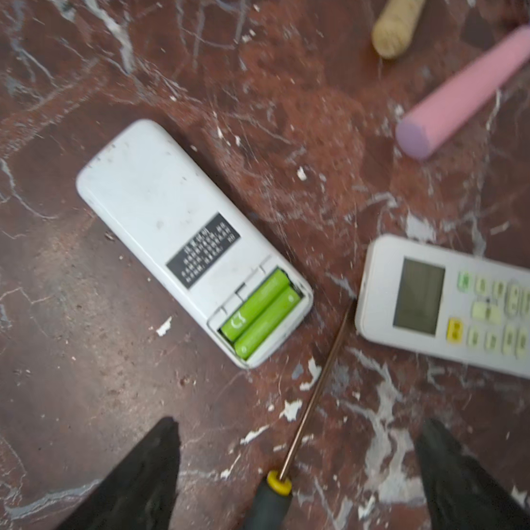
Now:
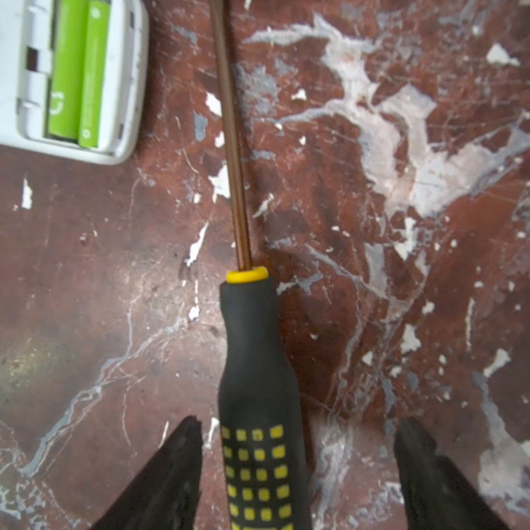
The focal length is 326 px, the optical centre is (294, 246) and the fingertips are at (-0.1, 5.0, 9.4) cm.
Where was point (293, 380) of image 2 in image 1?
out of view
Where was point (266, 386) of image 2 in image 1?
out of view
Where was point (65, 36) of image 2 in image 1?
[266, 293]
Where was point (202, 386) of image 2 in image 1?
[203, 524]
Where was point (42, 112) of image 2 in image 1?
[225, 318]
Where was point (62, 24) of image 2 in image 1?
[267, 286]
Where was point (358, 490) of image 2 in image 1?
out of view
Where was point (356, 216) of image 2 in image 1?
[349, 478]
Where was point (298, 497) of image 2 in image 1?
out of view
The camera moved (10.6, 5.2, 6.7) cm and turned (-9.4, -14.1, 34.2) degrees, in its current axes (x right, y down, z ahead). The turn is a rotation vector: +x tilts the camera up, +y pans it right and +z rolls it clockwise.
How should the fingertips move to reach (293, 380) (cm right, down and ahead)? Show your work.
In image 1: out of view, so can't triangulate
Depth by eye ≈ 10.5 cm
Right of the camera ≈ 0.0 cm
Down from the camera ≈ 4.0 cm
From the fingertips = (right, down, depth) - fingertips = (0.0, 4.0, 10.5) - (-0.1, 5.0, 9.4) = (0.1, -1.0, 1.1) cm
Between the fingers? maybe
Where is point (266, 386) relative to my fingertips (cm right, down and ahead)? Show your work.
In image 1: out of view, so can't triangulate
Depth by eye ≈ 9.9 cm
Right of the camera ≈ -0.8 cm
Down from the camera ≈ 4.0 cm
From the fingertips = (right, down, depth) - fingertips = (-0.8, 4.0, 9.9) - (-0.1, 5.0, 9.4) = (-0.7, -1.0, 0.5) cm
Between the fingers? maybe
